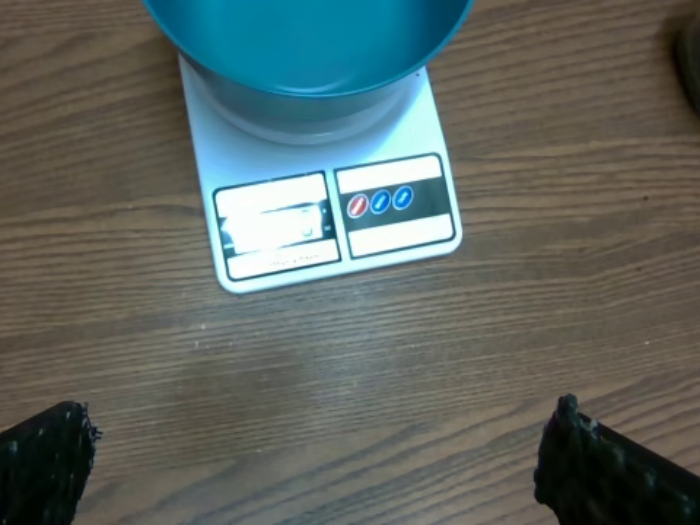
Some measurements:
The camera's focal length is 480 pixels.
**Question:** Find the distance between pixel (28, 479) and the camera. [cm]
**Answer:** 7.3 cm

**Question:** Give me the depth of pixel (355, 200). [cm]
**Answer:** 28.7 cm

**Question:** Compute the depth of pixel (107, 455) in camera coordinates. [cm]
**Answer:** 26.1 cm

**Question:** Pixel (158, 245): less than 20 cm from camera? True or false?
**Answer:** false

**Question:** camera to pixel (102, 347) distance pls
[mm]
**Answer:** 270 mm

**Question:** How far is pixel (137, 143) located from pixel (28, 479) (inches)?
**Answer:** 10.2 in

